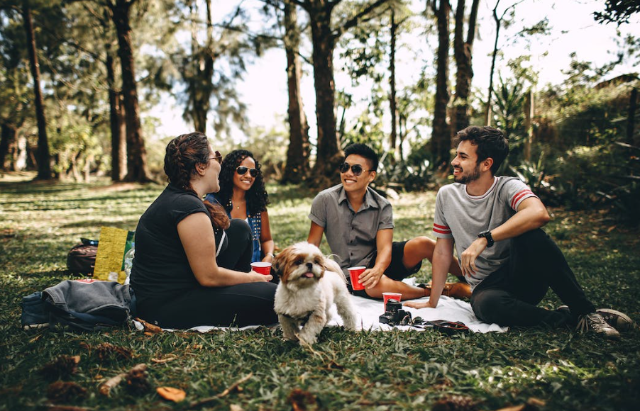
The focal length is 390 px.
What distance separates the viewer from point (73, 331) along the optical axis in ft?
9.49

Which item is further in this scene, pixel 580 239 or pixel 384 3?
pixel 384 3

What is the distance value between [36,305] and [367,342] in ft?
8.24

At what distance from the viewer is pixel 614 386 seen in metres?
2.11

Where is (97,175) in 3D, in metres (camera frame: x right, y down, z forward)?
(-24.95, -3.38, 43.66)

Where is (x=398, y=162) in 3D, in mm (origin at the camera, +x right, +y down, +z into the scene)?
(2988, -1636, 14828)

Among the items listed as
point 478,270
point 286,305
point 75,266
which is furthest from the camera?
point 75,266

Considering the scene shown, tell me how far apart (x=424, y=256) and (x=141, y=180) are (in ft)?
55.9

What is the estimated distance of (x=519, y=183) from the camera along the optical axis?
130 inches

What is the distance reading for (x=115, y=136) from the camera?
21.7 m

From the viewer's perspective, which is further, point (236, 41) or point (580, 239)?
point (236, 41)

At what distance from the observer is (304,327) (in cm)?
279

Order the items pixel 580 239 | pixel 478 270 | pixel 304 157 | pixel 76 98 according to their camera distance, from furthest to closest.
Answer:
pixel 76 98
pixel 304 157
pixel 580 239
pixel 478 270

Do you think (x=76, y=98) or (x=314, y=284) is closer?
(x=314, y=284)

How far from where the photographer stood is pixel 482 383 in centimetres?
217

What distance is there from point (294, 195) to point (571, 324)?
11.6 m

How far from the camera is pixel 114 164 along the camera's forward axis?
71.1 ft

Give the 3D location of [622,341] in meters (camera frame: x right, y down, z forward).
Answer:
(2.16, 0.97, 2.78)

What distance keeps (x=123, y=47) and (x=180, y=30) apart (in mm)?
3100

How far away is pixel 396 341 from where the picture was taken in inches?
111

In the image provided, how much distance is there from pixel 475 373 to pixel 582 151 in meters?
11.7

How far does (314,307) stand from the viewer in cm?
276

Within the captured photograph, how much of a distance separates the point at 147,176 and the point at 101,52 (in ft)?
27.5
